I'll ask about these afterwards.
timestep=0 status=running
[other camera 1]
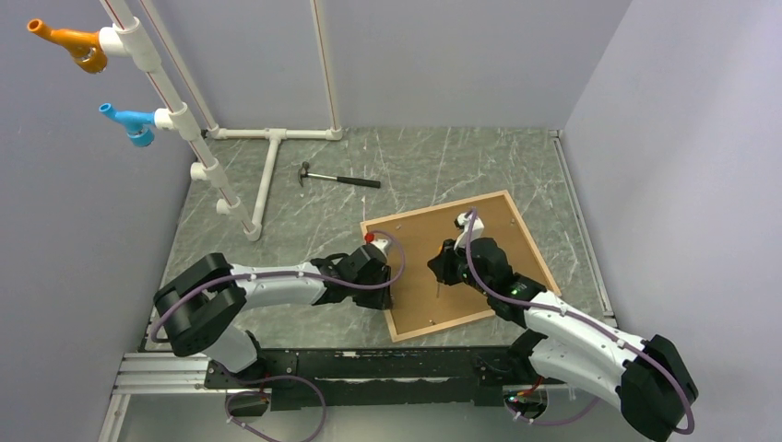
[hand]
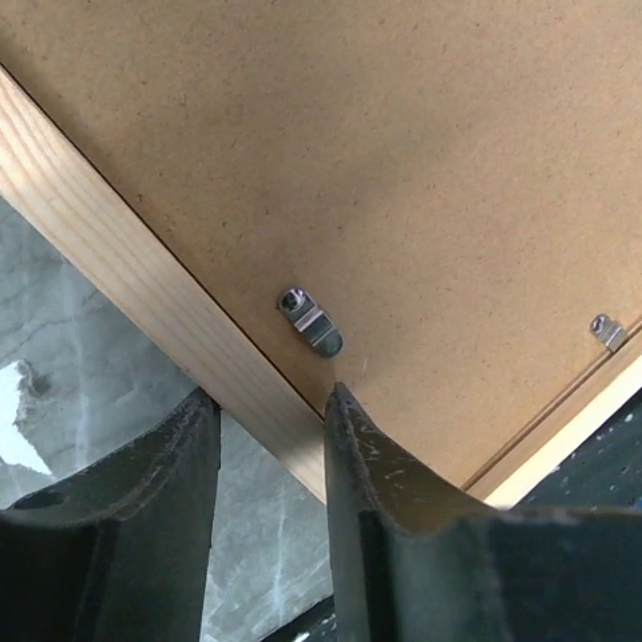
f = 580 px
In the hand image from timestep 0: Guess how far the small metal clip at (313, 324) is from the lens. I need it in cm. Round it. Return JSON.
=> {"answer_cm": 14}
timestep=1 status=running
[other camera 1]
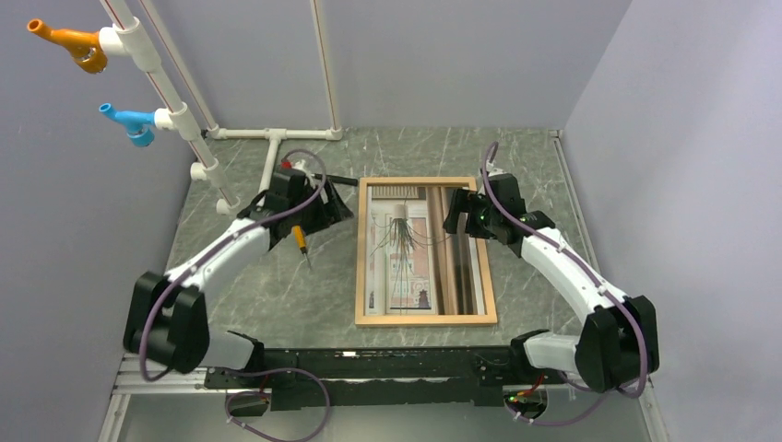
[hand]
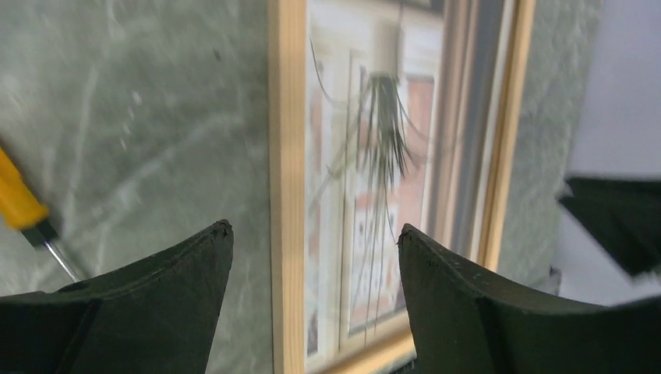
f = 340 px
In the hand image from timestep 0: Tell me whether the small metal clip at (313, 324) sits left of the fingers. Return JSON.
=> {"answer": false}
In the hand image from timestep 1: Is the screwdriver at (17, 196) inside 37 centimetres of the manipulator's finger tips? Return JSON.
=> {"answer": true}
